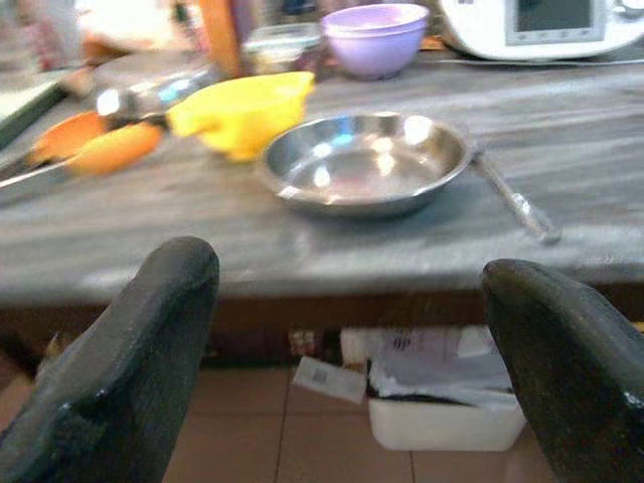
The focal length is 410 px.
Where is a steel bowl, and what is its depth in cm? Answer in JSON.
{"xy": [376, 165], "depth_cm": 34.8}
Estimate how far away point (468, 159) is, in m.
0.292
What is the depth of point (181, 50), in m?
0.535
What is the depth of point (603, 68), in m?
0.532
